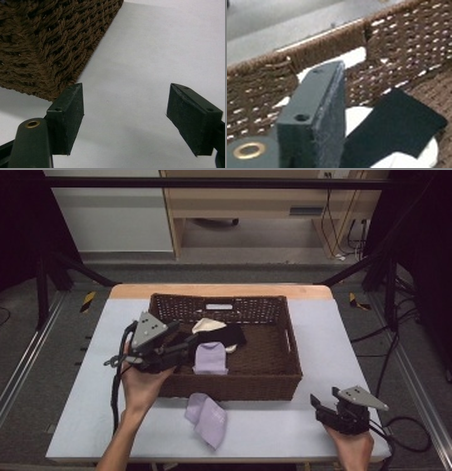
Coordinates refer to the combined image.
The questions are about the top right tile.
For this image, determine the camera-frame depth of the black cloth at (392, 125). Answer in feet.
Approx. 1.2 feet.
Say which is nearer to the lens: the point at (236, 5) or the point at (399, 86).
The point at (399, 86).
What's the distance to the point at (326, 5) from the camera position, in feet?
Approx. 6.3 feet.
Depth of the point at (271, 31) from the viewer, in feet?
Approx. 5.9 feet.
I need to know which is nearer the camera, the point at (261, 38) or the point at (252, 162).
The point at (252, 162).
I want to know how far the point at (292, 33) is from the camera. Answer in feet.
Approx. 5.8 feet.
